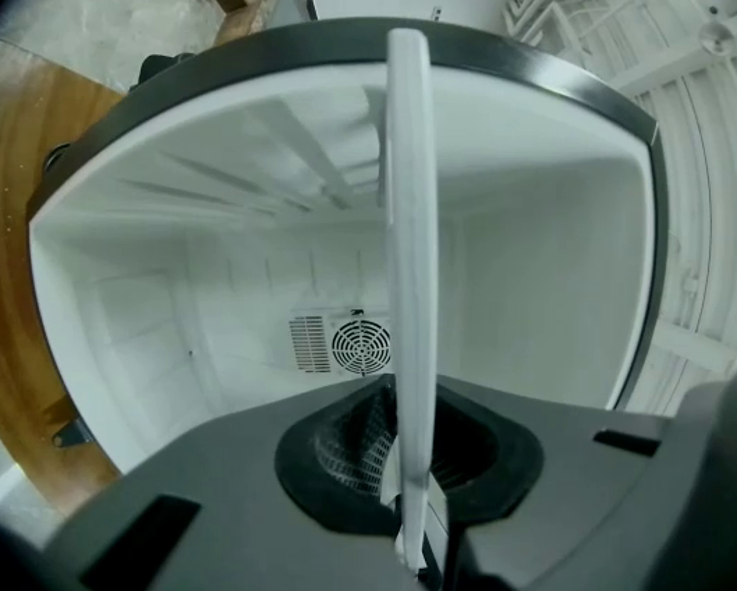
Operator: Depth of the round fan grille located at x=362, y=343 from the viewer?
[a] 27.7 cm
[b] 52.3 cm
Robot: a
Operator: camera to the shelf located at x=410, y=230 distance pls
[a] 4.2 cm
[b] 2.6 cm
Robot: a
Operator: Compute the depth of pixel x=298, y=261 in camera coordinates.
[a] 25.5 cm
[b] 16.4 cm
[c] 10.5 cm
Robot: a
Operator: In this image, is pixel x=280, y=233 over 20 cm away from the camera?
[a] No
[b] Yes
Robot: b
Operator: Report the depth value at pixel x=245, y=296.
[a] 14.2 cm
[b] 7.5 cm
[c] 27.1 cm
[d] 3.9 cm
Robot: c
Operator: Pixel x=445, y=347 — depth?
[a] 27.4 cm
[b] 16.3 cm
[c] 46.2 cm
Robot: a
